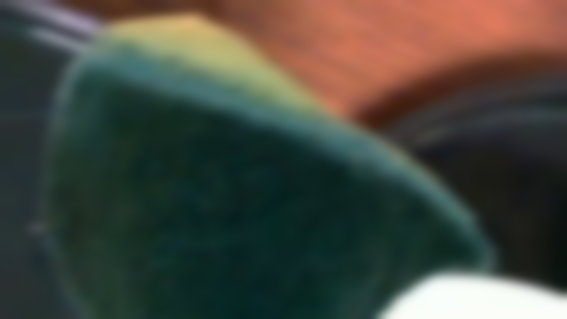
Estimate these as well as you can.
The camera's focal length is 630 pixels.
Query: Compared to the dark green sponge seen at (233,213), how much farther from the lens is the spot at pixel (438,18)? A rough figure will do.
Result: Approximately 24 cm
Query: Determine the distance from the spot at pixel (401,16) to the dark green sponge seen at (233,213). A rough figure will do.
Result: Approximately 25 cm
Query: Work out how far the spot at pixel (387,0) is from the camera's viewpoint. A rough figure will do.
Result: Approximately 30 cm
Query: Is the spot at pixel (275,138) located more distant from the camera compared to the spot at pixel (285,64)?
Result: No
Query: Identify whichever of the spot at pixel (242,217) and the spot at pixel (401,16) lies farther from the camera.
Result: The spot at pixel (401,16)
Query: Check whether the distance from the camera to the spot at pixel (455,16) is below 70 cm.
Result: Yes
